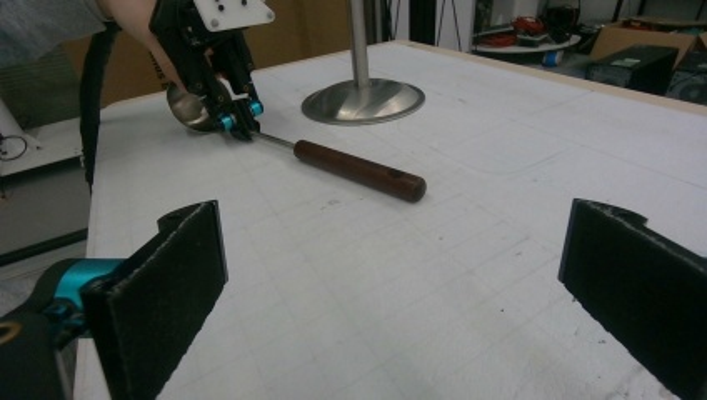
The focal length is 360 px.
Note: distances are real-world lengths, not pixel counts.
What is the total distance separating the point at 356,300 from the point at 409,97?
290 mm

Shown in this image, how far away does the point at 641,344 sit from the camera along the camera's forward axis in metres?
0.071

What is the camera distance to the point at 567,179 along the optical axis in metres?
0.263

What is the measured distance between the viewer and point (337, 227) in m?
0.239

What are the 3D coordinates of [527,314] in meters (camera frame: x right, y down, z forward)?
(0.083, 0.054, 0.171)

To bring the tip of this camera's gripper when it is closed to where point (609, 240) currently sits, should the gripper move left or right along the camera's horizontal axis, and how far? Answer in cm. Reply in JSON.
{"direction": "right", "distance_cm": 4.6}

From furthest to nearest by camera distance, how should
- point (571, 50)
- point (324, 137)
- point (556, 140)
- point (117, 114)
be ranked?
point (571, 50) → point (117, 114) → point (324, 137) → point (556, 140)

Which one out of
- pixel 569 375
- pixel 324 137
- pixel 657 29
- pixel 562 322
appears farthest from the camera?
pixel 657 29

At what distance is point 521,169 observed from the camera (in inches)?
11.02

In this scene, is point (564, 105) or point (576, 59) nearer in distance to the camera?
point (564, 105)

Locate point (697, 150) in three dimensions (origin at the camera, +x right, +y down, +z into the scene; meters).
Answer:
(0.267, -0.038, 0.280)

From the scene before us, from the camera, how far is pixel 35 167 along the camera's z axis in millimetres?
1802

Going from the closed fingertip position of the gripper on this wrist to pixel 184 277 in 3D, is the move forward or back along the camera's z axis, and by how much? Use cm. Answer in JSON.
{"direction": "back", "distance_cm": 4.3}

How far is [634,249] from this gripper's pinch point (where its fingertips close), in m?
0.062

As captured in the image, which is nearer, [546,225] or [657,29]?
[546,225]

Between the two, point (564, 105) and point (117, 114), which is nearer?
point (564, 105)

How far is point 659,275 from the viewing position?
66 millimetres

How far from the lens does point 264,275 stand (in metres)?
0.207

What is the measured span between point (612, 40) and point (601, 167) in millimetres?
2602

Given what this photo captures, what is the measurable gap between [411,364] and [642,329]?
0.333 feet

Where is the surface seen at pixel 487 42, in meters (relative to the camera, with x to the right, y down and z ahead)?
(1.024, -1.195, 2.741)

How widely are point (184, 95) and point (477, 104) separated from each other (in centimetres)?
31.8

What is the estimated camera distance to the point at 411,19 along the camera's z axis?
1.447 metres

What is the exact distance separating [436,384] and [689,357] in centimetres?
10.0

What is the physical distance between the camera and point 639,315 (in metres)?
0.071

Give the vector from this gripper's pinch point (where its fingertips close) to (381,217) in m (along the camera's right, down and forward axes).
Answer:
(0.010, 0.005, 0.131)

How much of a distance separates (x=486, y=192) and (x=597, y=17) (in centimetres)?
348.2
